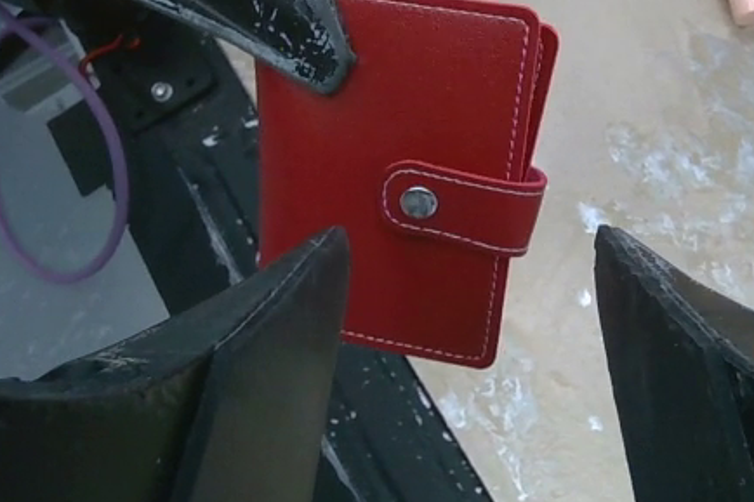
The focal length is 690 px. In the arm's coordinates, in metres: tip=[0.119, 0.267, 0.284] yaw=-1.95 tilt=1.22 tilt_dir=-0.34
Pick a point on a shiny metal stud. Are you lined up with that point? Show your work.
Shiny metal stud: pixel (419, 202)
Spot straight below the gripper: (484, 271)
Gap right in the image ≈ -0.015 m
Gap up in the image ≈ 0.016 m
Image right, in the arm's axes = (cos(yaw), sin(yaw)) = (cos(-1.95), sin(-1.95)) = (-0.370, -0.929)
Image up, in the arm's axes = (-sin(yaw), cos(yaw)) = (0.929, -0.370)
Move = gap right × image right + gap up × image up = -0.015 × (-0.370, -0.929) + 0.016 × (0.929, -0.370) = (0.020, 0.008) m
Target = tip + move = (0.119, 0.267) + (0.020, 0.008) = (0.139, 0.275) m
Distance to move = √(0.020² + 0.008²) = 0.022 m
Lined up (within 0.02 m)? 0.022 ≥ 0.02, so no
